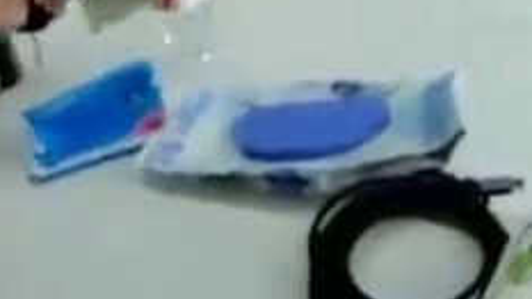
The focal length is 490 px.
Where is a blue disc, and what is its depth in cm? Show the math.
Position in the image: (323, 126)
Endpoints: (234, 137), (389, 122)
Span in the image = √((389 − 234)² + (137 − 122)²) = 156 px
Real span ≈ 10.4 cm
Distance = focal length × real span ÷ span in the image = 490 × 10.4 ÷ 156 = 32.7 cm
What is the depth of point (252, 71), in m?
0.449
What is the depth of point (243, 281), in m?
0.243
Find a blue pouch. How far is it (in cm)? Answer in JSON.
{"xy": [103, 119], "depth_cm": 39.5}
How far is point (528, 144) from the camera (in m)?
0.272
